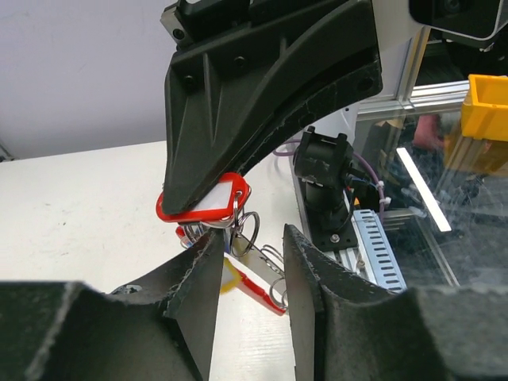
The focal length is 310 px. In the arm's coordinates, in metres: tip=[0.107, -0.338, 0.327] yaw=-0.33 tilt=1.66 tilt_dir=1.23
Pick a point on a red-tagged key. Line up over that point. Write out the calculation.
Red-tagged key: pixel (216, 206)
Going straight down, the gripper lands at: (254, 231)
Gap right in the picture ≈ -0.014 m
Gap up in the picture ≈ -0.003 m
Picture right, in the arm's axes = (cos(yaw), sin(yaw)) = (cos(-0.33), sin(-0.33)) = (0.946, -0.324)
Picture up, in the arm's axes = (-sin(yaw), cos(yaw)) = (0.324, 0.946)
Move = gap right × picture right + gap up × picture up = -0.014 × (0.946, -0.324) + (-0.003) × (0.324, 0.946) = (-0.014, 0.002) m
New position = tip + move = (0.107, -0.338) + (-0.014, 0.002) = (0.093, -0.336) m
Length of the move = √((-0.014)² + 0.002²) = 0.014 m
Already lined up (within 0.02 m)? 0.014 < 0.02, so yes
